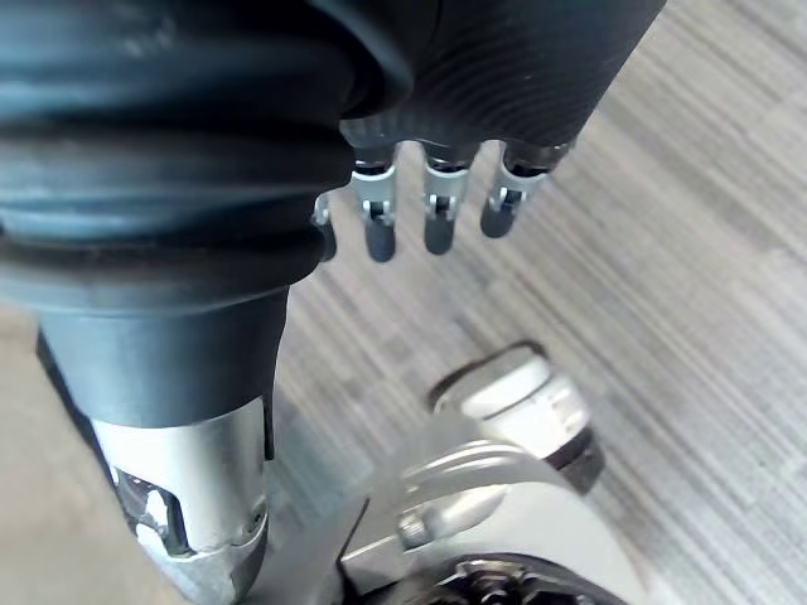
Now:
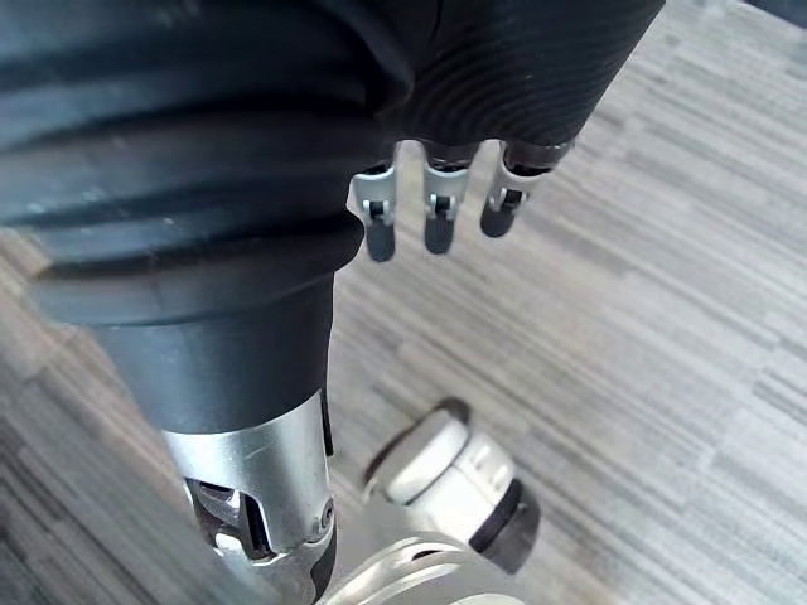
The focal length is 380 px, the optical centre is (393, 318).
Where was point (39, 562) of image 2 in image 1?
hidden
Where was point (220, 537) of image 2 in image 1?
on the gripper
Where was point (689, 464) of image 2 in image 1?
[771, 466]
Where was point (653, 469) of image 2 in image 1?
[730, 461]
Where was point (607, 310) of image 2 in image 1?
[735, 288]
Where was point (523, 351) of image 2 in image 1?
[624, 312]
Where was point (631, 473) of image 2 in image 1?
[704, 459]
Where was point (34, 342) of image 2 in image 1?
hidden
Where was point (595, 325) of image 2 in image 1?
[716, 302]
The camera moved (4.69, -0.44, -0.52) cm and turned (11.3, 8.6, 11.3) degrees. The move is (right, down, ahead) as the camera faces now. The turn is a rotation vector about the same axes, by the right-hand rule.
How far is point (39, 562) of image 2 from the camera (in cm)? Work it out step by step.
Match in image 1: hidden, so can't triangulate
Depth by eye ~ 55.6 cm
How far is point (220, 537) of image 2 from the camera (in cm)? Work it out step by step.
Match in image 1: it moves with the camera, so can't triangulate
Depth by eye ~ 9.3 cm
